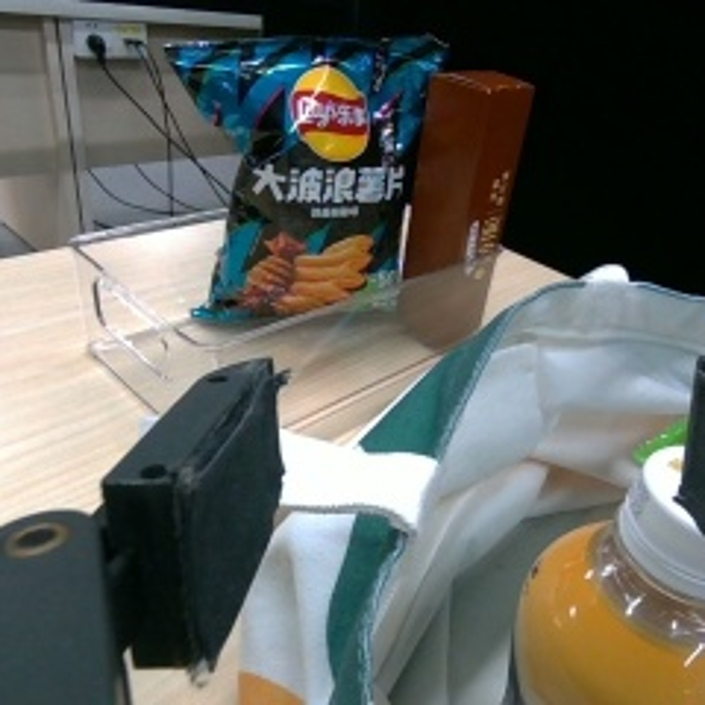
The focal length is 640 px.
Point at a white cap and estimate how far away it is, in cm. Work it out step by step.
Pixel: (668, 544)
Opposite edges: (643, 473), (697, 597)
Span in pixels = sqrt((697 - 643)^2 + (597 - 473)^2) = 135 px
Actual span ≈ 2.7 cm
Depth = focal length * actual span / span in pixels = 640 * 2.7 / 135 = 12.8 cm
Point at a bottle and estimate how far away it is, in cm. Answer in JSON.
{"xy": [635, 624], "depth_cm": 13.8}
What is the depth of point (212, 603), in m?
0.073
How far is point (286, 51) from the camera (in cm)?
38.8
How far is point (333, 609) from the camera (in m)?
0.185
